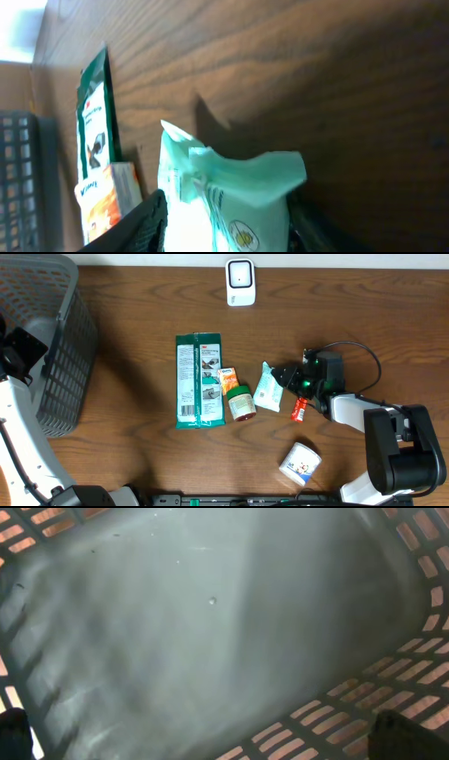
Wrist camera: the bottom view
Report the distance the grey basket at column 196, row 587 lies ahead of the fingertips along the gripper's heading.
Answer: 8.2 inches
